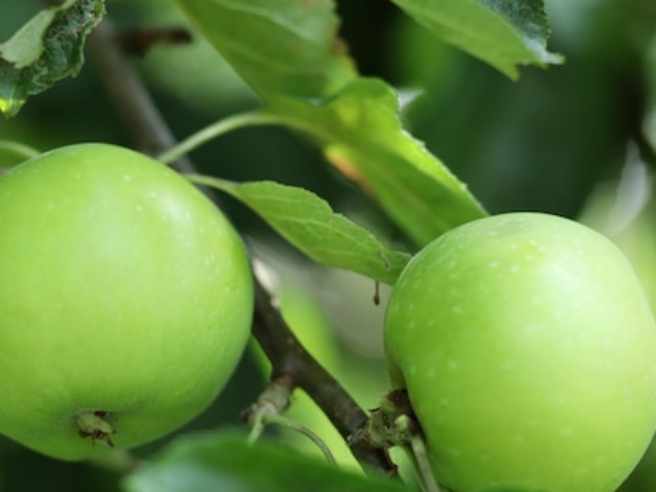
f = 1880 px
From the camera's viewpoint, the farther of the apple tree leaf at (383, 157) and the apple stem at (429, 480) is the apple tree leaf.
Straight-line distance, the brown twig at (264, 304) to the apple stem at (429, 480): 8.2 centimetres.
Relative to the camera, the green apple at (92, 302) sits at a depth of 38.6 centimetres.
